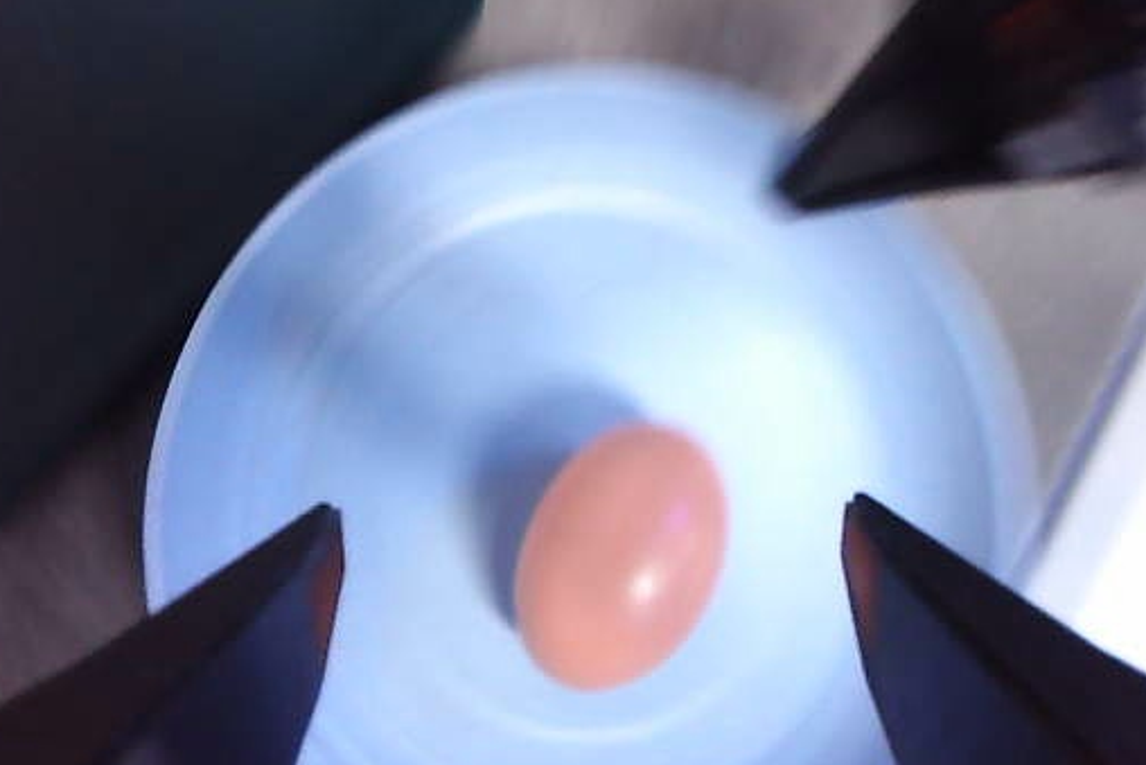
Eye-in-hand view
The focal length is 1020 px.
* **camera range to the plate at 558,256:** 28.2 cm
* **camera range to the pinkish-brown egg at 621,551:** 22.7 cm
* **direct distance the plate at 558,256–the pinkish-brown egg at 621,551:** 8.8 cm
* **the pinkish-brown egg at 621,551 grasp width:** 4.6 cm
